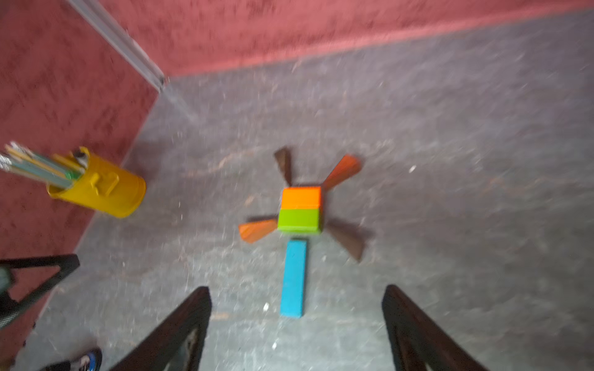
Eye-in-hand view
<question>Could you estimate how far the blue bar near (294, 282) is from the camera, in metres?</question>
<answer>The blue bar near (294, 282) sits about 0.285 m away.</answer>
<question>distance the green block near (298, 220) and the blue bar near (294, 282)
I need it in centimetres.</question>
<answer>I'd say 7.8 cm.</answer>
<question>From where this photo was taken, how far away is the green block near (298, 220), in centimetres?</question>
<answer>It's roughly 30.4 cm from the lens.</answer>
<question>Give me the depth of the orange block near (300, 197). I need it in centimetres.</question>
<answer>It's roughly 31.8 cm from the lens.</answer>
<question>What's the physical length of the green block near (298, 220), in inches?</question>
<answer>Somewhere around 2.5 in.</answer>
